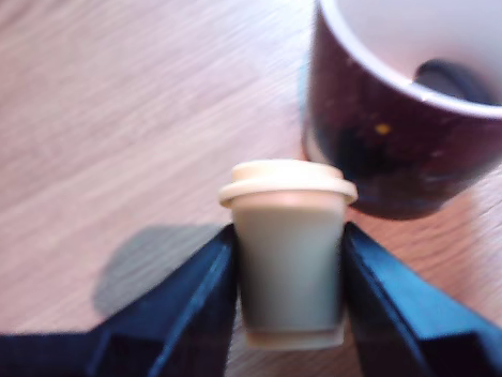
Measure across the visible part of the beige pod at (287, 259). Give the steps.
Physical span ≈ 4.3 cm
Endpoints: (287, 160), (287, 349)
Span in the image = 349 - 160 = 189 px
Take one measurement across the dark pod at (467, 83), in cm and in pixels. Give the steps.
Physical span ≈ 2.8 cm
Endpoints: (418, 67), (494, 93)
Span in the image = sqrt((494 - 418)^2 + (93 - 67)^2) = 80 px
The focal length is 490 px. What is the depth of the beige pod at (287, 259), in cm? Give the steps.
Distance from the camera = focal length * physical span / span in the image = 490 * 4.3 / 189 = 11.1 cm
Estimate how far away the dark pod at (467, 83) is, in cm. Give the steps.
Distance from the camera = focal length * physical span / span in the image = 490 * 2.8 / 80 = 17.1 cm
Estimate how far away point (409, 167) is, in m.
0.14
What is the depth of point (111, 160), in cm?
18.9
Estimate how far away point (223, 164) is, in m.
0.19
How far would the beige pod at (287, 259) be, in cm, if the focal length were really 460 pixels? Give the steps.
Distance from the camera = focal length * physical span / span in the image = 460 * 4.3 / 189 = 10.5 cm
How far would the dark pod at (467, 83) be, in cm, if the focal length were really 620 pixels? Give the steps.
Distance from the camera = focal length * physical span / span in the image = 620 * 2.8 / 80 = 21.7 cm
